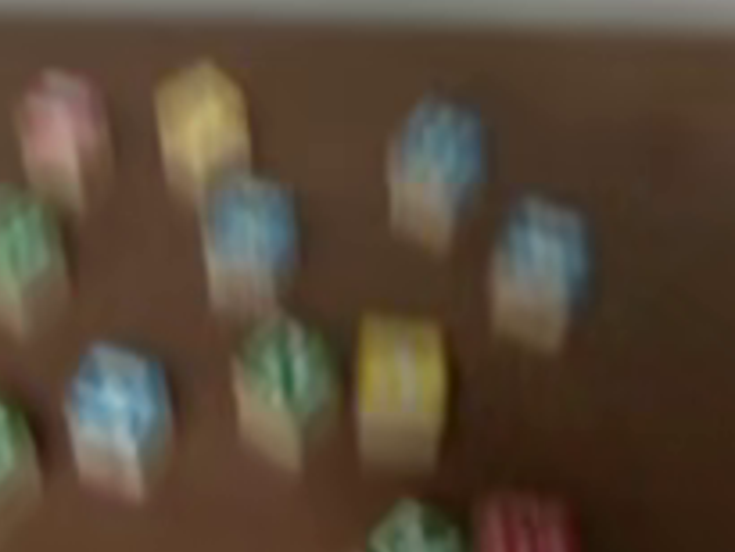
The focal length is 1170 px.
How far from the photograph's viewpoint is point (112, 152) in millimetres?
540

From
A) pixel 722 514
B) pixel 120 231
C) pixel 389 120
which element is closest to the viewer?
pixel 722 514

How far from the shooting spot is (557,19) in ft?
1.996

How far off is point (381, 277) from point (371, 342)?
0.060m

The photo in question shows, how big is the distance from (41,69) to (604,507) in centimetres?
33.7

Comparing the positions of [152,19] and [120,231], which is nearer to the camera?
[120,231]

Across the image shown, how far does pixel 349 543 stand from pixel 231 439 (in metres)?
0.063

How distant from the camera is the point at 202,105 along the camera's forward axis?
0.552 m

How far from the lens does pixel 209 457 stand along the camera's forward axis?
1.475 ft

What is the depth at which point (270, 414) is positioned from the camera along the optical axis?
0.438m

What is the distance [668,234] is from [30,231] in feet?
0.898

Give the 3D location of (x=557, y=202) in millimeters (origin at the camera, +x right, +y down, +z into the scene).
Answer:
(81, -31, 538)

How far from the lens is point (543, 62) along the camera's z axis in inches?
23.25

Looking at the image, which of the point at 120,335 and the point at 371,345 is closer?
the point at 371,345

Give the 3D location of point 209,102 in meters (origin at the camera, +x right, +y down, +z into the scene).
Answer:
(-0.076, -0.082, 0.556)

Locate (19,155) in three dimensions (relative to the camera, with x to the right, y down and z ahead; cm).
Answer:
(-16.4, -5.7, 53.7)

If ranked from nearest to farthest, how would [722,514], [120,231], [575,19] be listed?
1. [722,514]
2. [120,231]
3. [575,19]

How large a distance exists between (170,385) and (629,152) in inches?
9.36

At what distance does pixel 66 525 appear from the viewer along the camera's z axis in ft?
1.404

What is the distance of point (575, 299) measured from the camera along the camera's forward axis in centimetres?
48.8

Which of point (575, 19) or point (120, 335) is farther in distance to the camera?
point (575, 19)

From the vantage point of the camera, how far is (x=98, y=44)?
0.584m

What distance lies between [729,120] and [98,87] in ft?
0.972
